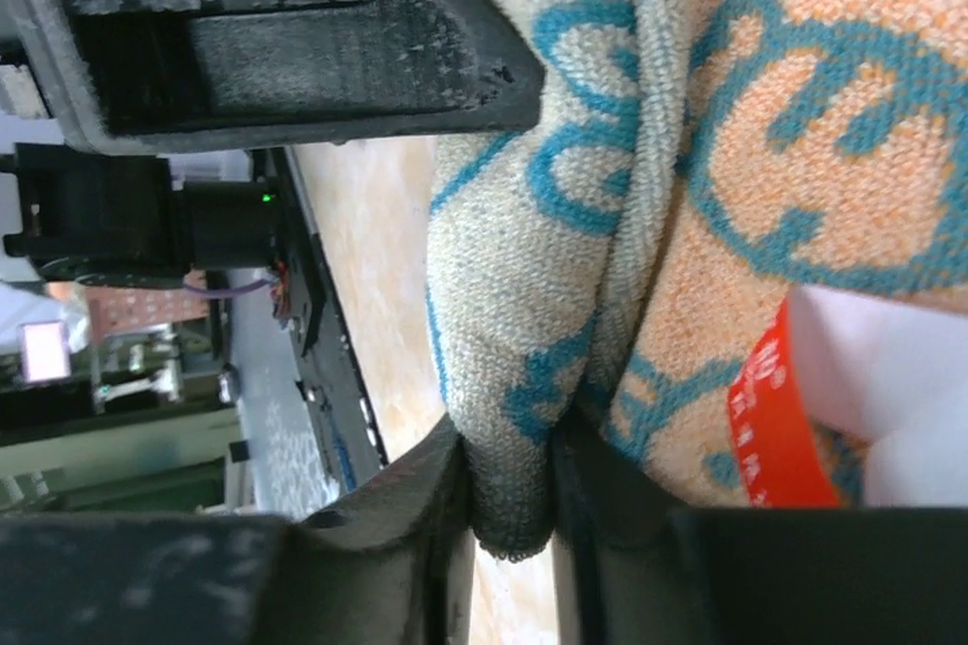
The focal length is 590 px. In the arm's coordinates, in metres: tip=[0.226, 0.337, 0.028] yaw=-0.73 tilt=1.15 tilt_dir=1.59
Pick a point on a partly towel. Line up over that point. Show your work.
Partly towel: at (838, 141)
Spot straight below the gripper: (572, 395)
Offset right in the picture ≈ 0.070 m
Offset up in the picture ≈ 0.058 m
Picture right, in the arm's axes = (cos(yaw), sin(yaw)) = (cos(-0.73), sin(-0.73)) = (0.745, -0.667)
Picture up, in the arm's axes = (-sin(yaw), cos(yaw)) = (0.667, 0.745)
Move = offset right × picture right + offset up × picture up = 0.070 × (0.745, -0.667) + 0.058 × (0.667, 0.745) = (0.091, -0.003) m
Goal = tip + move = (0.226, 0.337) + (0.091, -0.003) = (0.317, 0.334) m
Distance to move = √(0.091² + (-0.003)²) = 0.091 m
Already lined up (within 0.02 m)? 0.091 ≥ 0.02, so no
